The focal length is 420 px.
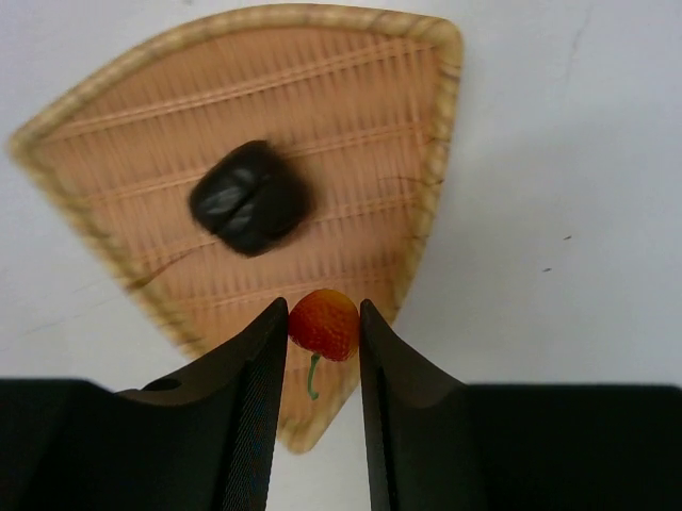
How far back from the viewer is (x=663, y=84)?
218 mm

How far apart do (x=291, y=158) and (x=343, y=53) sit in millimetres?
60

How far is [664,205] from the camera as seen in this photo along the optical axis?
236mm

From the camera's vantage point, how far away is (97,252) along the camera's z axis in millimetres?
235

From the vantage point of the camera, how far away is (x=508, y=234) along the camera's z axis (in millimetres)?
248

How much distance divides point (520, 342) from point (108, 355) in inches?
11.17

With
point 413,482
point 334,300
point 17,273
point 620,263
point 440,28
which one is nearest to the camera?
point 413,482

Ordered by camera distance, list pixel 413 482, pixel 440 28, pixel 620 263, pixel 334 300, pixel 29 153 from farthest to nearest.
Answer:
pixel 620 263 → pixel 29 153 → pixel 440 28 → pixel 334 300 → pixel 413 482

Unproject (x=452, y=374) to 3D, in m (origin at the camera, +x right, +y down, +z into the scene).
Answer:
(0.074, 0.075, 0.279)

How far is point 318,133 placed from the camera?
226 millimetres

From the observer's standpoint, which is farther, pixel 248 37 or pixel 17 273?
pixel 17 273

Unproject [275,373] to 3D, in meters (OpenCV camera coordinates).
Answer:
(-0.018, 0.030, 0.114)

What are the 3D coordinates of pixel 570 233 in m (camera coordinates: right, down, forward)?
(0.135, -0.017, 0.244)

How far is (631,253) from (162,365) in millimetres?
313

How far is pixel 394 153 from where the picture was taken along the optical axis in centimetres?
22.0

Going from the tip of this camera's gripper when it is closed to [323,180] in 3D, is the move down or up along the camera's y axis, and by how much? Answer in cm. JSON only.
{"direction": "up", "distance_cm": 6.3}

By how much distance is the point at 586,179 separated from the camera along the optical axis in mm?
235

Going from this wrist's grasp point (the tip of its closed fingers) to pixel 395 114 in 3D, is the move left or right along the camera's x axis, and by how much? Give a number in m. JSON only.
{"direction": "right", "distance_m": 0.034}

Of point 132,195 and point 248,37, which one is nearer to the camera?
point 248,37

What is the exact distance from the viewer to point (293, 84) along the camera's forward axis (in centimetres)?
21.6

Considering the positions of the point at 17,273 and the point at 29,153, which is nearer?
the point at 29,153

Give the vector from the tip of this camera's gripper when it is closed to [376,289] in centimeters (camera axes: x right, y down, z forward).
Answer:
(2.6, -0.1, 8.5)

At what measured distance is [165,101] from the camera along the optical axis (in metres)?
0.221

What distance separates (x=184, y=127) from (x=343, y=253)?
11.2 centimetres

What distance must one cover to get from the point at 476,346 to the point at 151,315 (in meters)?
0.202

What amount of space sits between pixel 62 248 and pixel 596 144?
0.333 metres

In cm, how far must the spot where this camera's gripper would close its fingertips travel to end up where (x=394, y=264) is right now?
8.9
